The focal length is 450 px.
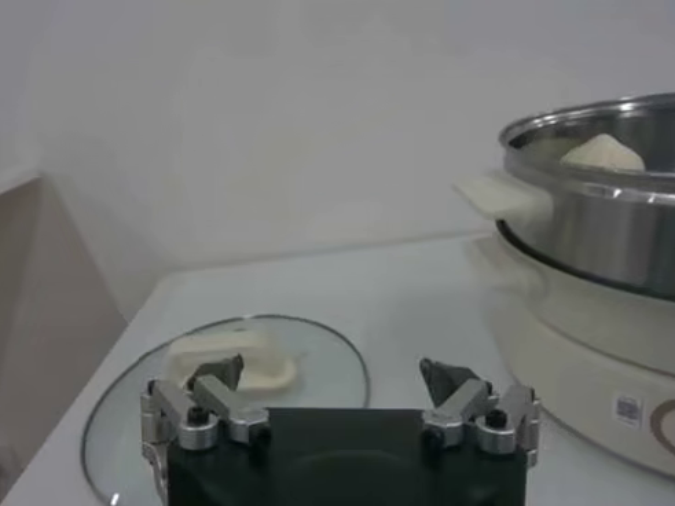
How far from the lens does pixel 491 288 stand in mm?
349

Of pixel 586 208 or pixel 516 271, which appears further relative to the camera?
pixel 516 271

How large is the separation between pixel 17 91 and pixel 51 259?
285 millimetres

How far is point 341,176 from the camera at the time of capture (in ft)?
2.33

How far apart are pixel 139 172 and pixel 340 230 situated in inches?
13.35

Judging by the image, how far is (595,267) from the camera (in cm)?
29.4

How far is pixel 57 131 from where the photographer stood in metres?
0.69

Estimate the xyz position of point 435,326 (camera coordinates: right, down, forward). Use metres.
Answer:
(0.114, 0.086, 0.536)

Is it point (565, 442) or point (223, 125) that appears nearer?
point (565, 442)

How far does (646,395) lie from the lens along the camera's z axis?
30.4 centimetres

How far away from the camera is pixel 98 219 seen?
75.2 cm

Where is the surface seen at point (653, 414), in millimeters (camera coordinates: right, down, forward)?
(209, 107, 305)

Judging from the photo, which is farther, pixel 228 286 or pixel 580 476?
pixel 228 286

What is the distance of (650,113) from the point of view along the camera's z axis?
0.44 m

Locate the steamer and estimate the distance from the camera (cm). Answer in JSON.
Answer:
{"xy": [645, 206], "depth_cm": 25.7}

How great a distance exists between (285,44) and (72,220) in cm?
46.6

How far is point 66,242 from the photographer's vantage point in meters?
0.77

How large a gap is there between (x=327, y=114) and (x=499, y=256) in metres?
0.40
